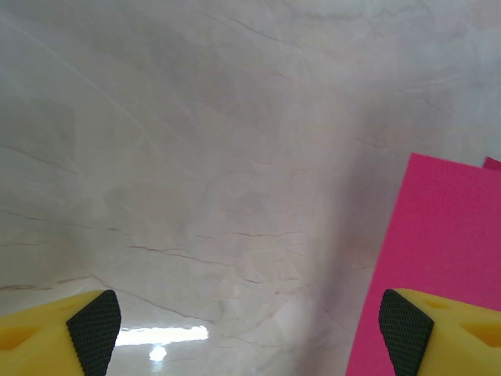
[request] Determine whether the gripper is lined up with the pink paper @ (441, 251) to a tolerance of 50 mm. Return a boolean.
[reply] false
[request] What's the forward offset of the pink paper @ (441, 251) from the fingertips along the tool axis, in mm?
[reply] 47 mm
